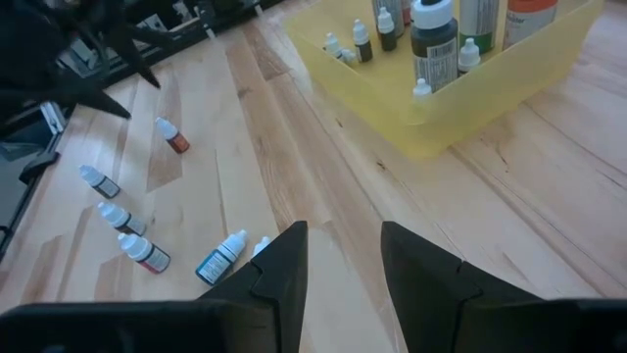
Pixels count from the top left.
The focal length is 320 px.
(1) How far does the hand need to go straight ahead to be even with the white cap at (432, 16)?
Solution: 0.169 m
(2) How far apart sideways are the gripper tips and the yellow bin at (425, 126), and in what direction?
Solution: 0.069 m to the right
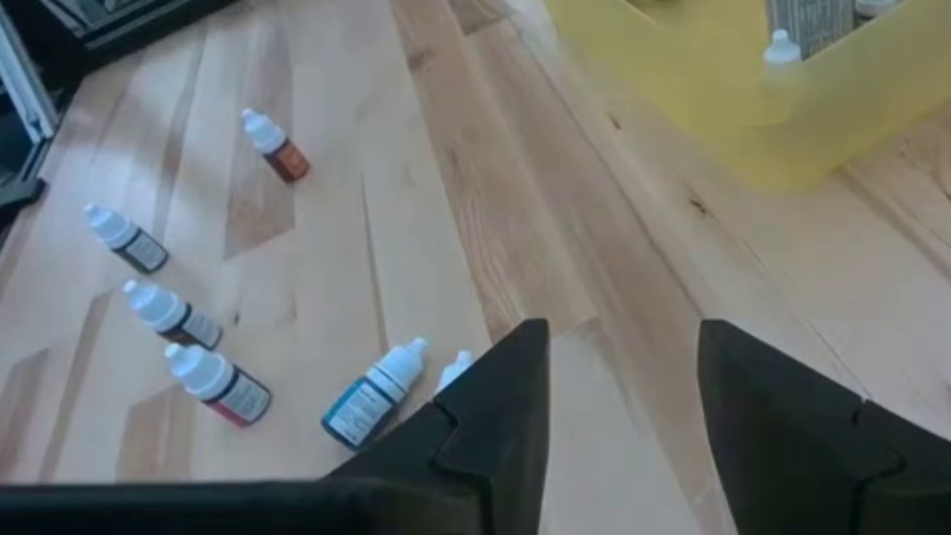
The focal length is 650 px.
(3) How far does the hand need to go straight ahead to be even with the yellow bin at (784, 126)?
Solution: 0.133 m
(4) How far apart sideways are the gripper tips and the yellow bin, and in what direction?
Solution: 0.068 m to the right
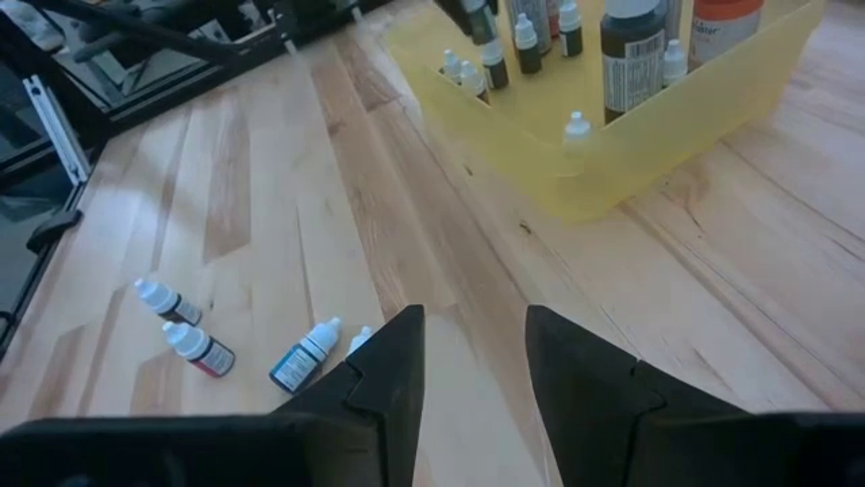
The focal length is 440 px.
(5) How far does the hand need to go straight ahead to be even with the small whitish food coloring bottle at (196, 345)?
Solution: 0.122 m
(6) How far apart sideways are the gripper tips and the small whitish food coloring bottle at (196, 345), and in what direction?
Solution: 0.150 m to the left
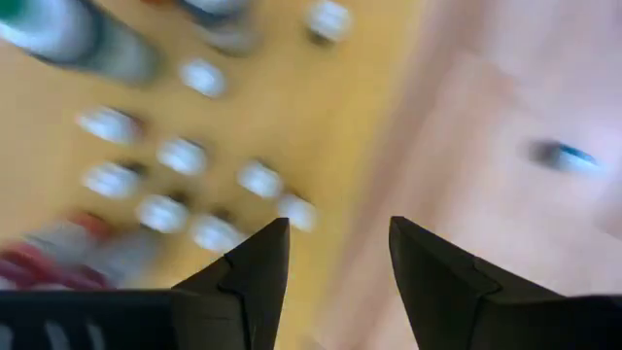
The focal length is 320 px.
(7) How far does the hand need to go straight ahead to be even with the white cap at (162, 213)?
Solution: 0.067 m
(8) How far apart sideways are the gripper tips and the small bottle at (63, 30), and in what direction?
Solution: 0.104 m to the left
